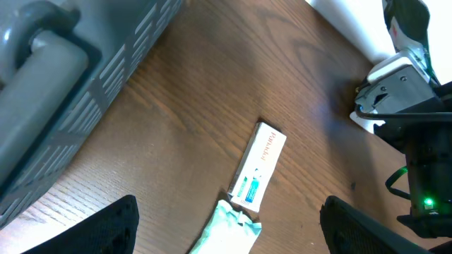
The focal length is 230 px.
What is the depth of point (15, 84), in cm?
11.5
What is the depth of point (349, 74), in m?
0.48
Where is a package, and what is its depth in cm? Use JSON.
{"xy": [265, 144], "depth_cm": 35.9}
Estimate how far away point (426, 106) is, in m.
0.23
